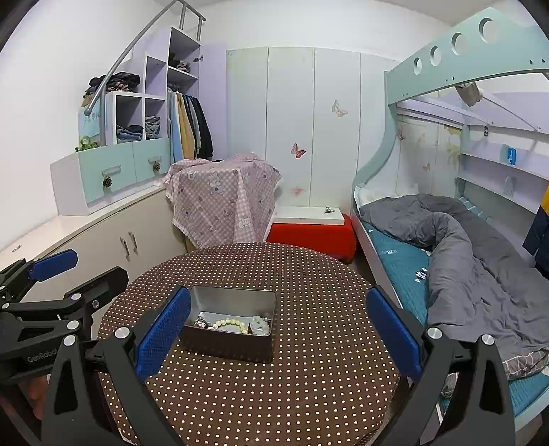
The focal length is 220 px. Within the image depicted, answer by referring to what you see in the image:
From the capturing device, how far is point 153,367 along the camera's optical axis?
0.061 meters

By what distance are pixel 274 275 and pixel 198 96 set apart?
68.59 inches

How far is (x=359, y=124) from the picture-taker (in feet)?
5.215

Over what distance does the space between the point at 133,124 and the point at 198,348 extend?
4.224 ft

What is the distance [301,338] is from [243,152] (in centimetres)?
172.5

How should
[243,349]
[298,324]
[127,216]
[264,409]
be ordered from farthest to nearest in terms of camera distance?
1. [127,216]
2. [298,324]
3. [243,349]
4. [264,409]

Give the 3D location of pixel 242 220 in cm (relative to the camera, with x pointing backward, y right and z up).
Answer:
(-119.1, -17.4, 1.4)

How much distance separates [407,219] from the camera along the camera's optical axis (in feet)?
3.984

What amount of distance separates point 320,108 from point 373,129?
1.551ft

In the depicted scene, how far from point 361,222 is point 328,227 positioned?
0.254 meters

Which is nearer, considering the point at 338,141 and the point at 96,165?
the point at 96,165

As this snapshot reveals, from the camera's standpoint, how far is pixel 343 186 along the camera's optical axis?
1.807 m

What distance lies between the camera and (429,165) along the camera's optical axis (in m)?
1.577

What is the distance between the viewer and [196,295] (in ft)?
1.132

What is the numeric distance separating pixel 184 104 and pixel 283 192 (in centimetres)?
109.3

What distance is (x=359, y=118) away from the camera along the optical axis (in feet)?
5.158

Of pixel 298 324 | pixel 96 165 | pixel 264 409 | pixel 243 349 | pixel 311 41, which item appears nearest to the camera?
pixel 264 409

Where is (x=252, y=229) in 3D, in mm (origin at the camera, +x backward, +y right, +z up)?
(-1218, -124, -37)

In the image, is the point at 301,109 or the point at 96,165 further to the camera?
the point at 301,109

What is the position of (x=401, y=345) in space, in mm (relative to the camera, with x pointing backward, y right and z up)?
(-65, 49, -47)

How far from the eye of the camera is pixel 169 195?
119.9 cm

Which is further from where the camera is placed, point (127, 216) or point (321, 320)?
point (127, 216)

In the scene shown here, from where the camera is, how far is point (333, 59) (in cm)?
140.8
